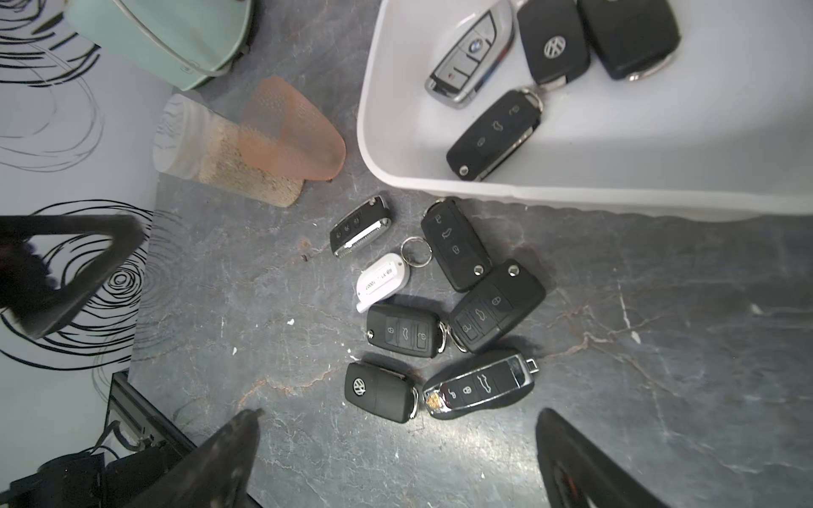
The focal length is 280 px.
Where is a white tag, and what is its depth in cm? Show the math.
Position in the image: (381, 277)
Edge pixels: (368, 266), (389, 297)
Apparent span = √((389 - 368)² + (297 - 266)²) = 37 px
Actual span ≈ 3.2 cm
Depth = focal length × actual span / apparent span = 280 × 3.2 / 37 = 24.2 cm
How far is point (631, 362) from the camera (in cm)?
15.9
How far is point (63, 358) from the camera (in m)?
0.545
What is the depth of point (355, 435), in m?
0.253
